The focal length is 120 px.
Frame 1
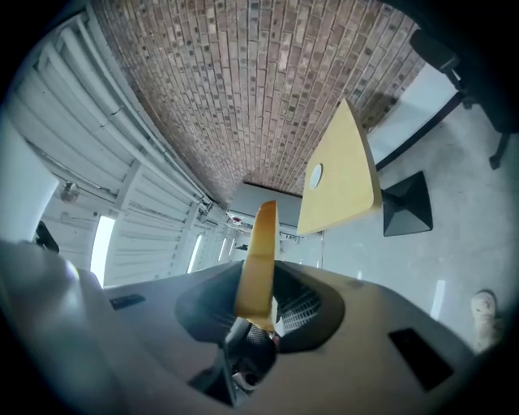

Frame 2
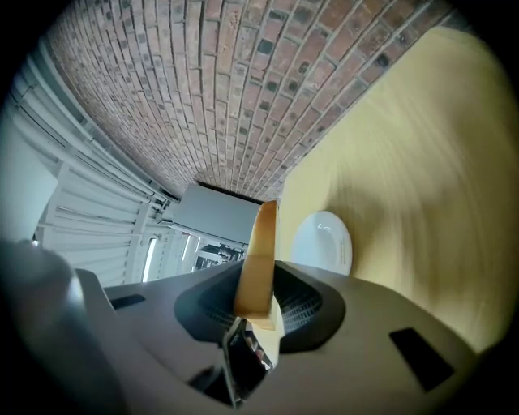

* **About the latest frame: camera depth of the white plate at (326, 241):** 0.6 feet
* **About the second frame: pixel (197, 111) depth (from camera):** 1.6 feet
